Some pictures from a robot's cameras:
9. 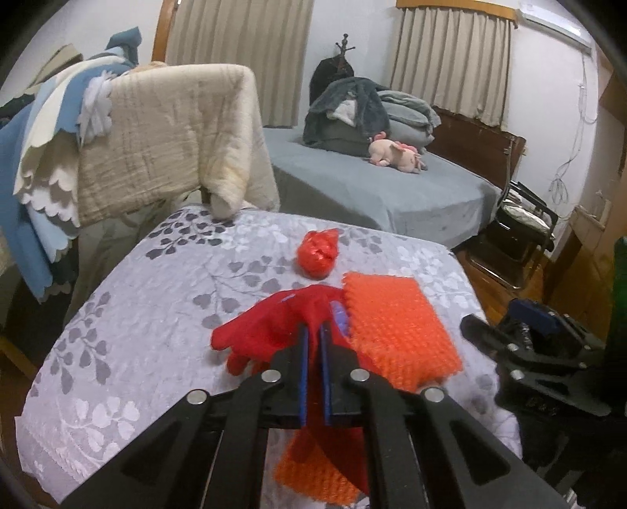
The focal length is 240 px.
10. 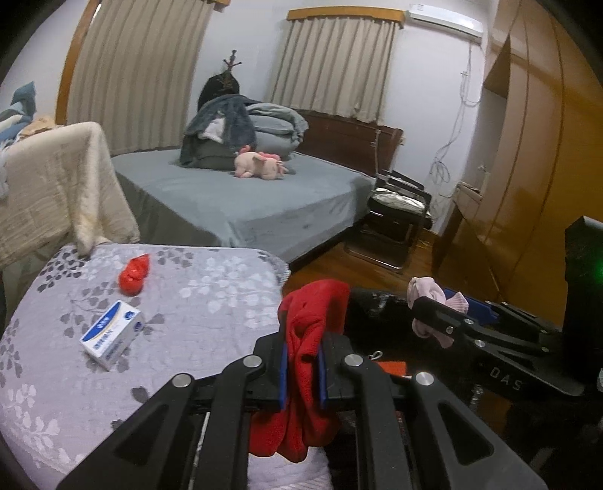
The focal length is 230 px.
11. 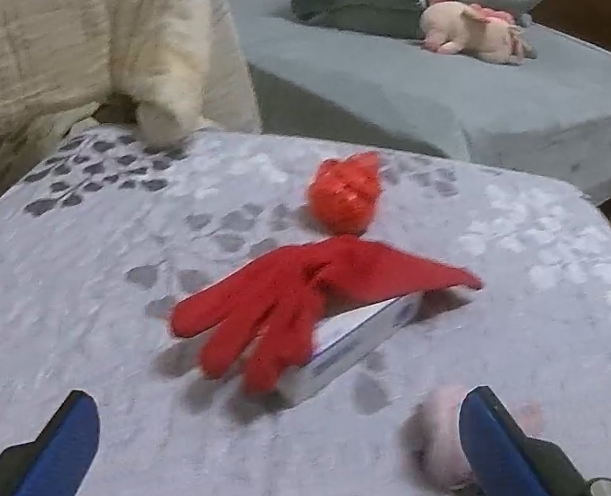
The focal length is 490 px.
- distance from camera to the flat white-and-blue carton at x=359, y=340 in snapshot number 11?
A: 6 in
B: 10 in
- B: 10 in
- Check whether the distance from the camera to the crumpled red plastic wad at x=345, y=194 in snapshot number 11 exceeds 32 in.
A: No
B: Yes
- A: No
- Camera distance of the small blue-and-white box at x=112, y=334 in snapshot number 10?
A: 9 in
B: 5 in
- A: 9 in
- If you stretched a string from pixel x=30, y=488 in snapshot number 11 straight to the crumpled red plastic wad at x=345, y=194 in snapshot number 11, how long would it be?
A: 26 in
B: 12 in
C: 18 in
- B: 12 in
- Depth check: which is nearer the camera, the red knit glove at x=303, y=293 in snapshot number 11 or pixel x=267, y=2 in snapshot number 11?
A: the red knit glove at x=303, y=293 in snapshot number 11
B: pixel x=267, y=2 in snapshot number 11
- A: the red knit glove at x=303, y=293 in snapshot number 11
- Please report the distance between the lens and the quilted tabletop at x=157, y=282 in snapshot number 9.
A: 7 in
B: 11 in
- B: 11 in
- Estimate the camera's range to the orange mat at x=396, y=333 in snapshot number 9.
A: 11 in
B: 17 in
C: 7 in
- C: 7 in
